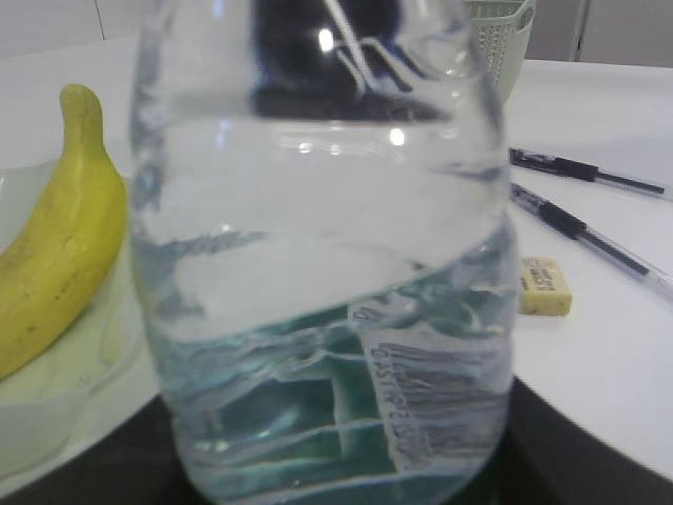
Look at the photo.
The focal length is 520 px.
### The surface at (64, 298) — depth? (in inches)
That's 8.6 inches.

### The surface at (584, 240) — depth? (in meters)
Approximately 0.299 meters.

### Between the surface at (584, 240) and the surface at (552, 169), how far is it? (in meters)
It comes to 0.102 meters.

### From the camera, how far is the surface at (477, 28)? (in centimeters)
Close to 43.9 centimeters.

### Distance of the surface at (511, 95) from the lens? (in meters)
Roughly 0.550 meters.

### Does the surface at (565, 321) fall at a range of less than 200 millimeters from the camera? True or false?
False.

